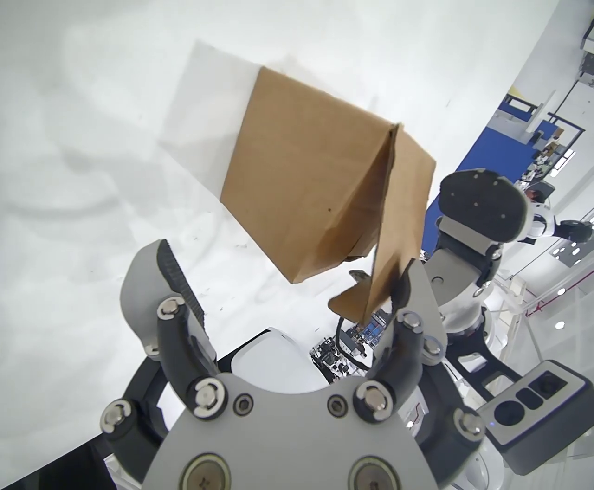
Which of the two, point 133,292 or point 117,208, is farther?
point 117,208

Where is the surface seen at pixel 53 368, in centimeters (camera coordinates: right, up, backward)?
(-17.3, -8.6, -14.7)

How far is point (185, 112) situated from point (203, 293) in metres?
0.156

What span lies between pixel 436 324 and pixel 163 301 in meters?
0.101

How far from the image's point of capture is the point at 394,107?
209 mm

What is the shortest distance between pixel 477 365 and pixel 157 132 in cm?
30.1

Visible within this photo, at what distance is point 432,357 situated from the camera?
7.5cm

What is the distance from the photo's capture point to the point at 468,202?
15.8 cm

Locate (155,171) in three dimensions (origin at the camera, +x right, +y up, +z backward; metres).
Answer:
(-0.069, 0.041, -0.112)

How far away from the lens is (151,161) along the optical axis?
0.107 m

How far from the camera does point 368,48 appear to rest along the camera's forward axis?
0.473ft

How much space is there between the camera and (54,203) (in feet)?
0.299

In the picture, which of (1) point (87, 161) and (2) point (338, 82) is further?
(2) point (338, 82)

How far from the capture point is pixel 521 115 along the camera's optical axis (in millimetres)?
1884

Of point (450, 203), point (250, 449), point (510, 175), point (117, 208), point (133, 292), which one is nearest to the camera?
point (250, 449)

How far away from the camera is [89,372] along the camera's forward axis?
176 millimetres

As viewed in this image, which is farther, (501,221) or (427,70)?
(427,70)

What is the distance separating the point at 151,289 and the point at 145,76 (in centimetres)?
8.5

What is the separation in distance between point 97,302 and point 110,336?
0.046m

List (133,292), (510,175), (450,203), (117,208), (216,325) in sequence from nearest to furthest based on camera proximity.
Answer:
(133,292), (117,208), (450,203), (216,325), (510,175)

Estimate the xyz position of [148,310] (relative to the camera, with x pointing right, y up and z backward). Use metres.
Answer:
(-0.050, -0.021, -0.077)

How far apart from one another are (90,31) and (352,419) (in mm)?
146

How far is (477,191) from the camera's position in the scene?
15.0 centimetres
